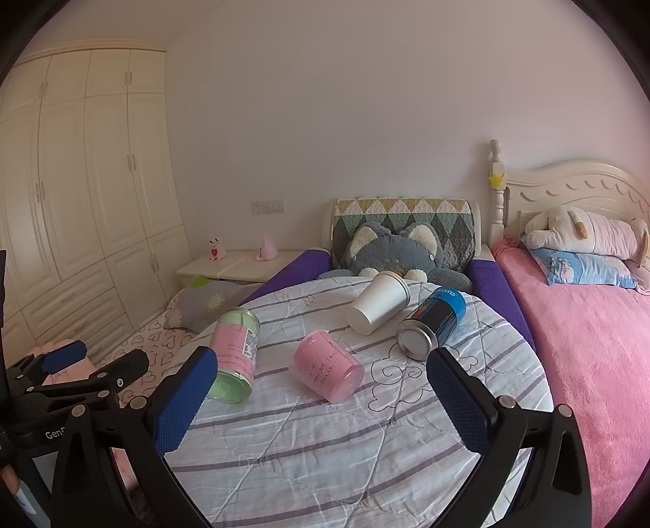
The range from the camera to pixel (285, 408) is 26 centimeters.
The range from the camera to pixel (339, 165) is 123 centimeters.
The range from the camera to pixel (347, 217) is 115 centimeters.
